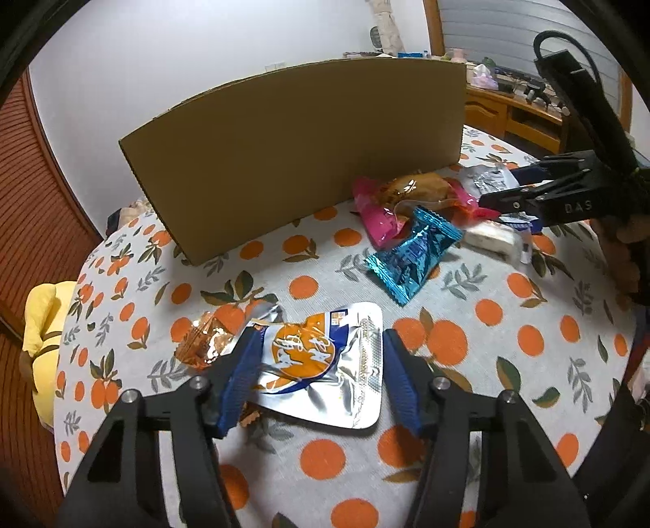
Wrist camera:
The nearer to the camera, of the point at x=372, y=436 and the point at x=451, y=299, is the point at x=372, y=436.
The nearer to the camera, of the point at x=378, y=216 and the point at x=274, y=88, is the point at x=274, y=88.
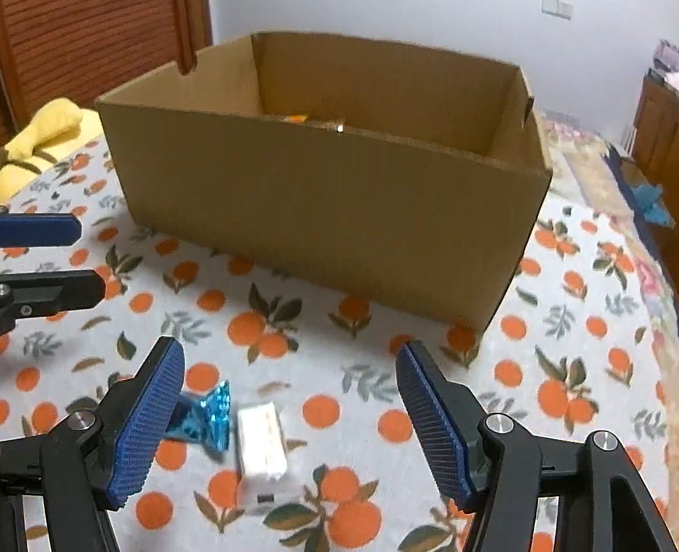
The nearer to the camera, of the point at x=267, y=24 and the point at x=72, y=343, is the point at x=72, y=343.
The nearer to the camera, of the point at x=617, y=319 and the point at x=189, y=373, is the point at x=189, y=373.
